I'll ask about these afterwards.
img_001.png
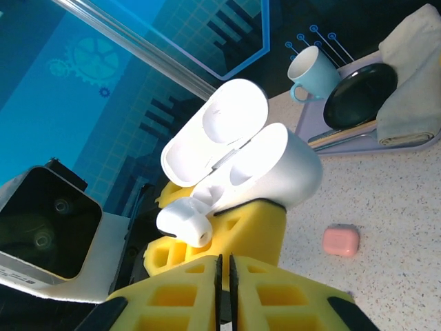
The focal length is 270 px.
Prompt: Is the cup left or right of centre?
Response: Right.

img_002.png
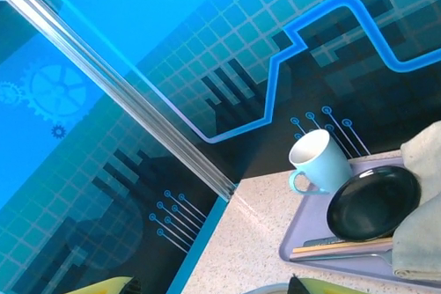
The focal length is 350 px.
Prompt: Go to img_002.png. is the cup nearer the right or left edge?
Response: Right.

